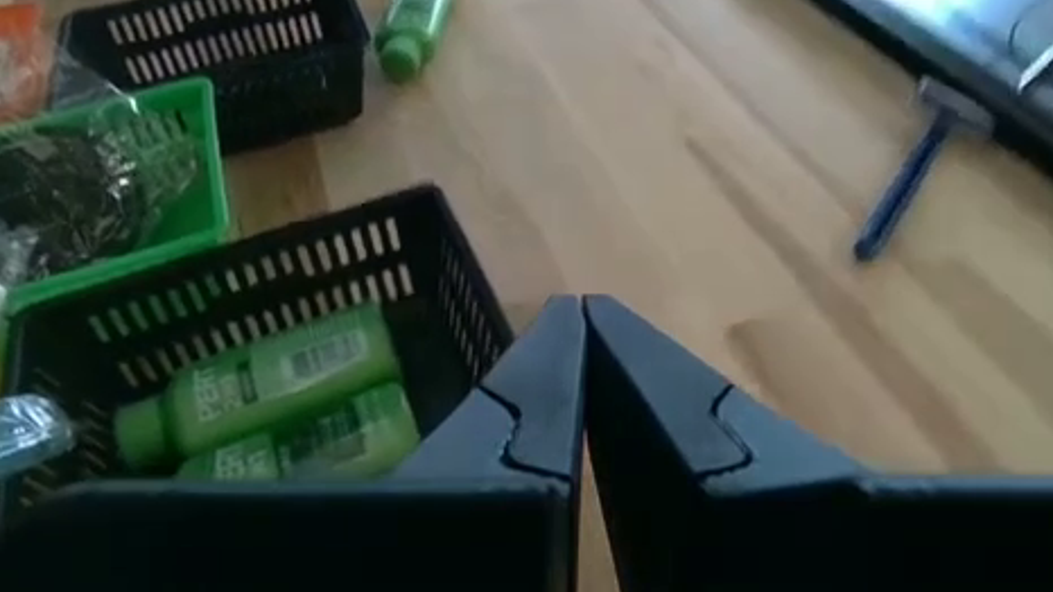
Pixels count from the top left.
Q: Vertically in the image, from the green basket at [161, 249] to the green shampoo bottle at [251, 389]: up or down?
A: down
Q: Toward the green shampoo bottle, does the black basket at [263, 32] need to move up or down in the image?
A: down
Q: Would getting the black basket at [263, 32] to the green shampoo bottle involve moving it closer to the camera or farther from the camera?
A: closer
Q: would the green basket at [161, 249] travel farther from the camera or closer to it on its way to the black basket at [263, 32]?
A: farther
